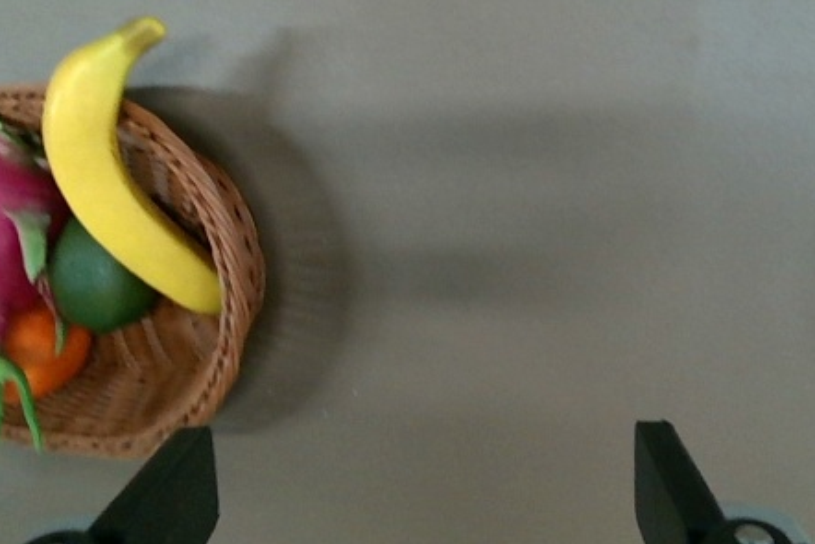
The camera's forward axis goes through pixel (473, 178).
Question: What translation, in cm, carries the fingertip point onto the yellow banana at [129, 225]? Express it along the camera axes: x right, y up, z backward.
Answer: (-18.8, 3.2, -24.8)

